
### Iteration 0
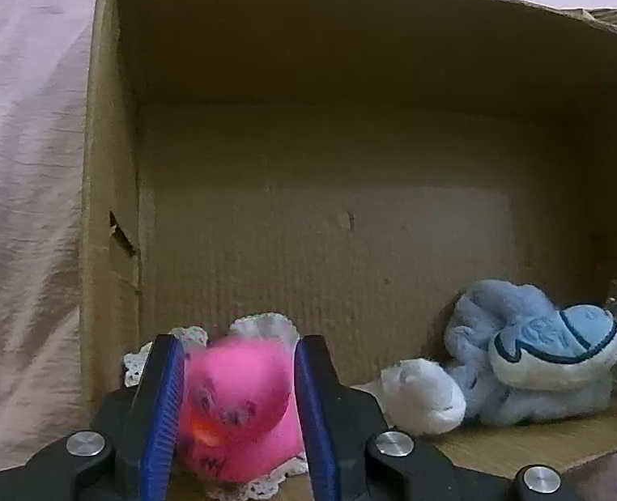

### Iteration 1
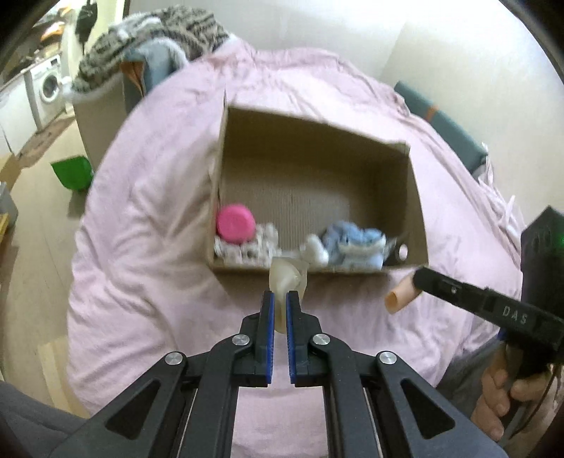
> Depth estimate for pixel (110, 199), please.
0.263m
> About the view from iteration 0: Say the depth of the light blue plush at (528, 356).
0.202m
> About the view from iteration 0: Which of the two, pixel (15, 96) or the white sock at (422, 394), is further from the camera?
pixel (15, 96)
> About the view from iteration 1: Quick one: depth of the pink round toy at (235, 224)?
0.253m
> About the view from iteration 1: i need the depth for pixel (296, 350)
0.076m
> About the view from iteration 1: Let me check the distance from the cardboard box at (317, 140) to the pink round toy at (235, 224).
0.161m
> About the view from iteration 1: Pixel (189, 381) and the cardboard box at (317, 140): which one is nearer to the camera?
pixel (189, 381)
